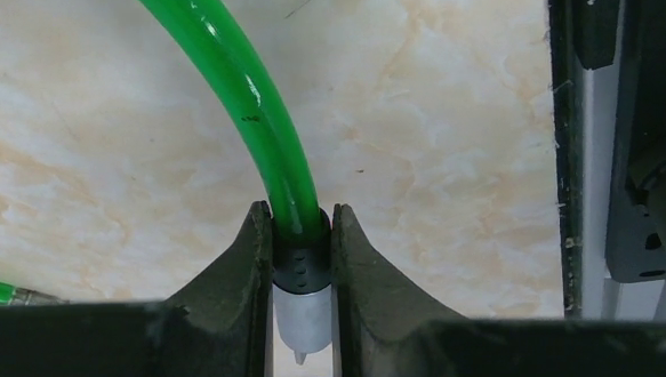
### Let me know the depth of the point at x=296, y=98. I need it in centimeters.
16cm

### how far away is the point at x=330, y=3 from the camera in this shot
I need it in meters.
0.13m

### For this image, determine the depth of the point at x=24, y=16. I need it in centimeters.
13cm

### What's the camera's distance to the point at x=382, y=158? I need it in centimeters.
19cm

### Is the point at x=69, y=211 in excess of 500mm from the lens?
Nope

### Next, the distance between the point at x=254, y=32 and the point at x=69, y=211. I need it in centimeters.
14cm

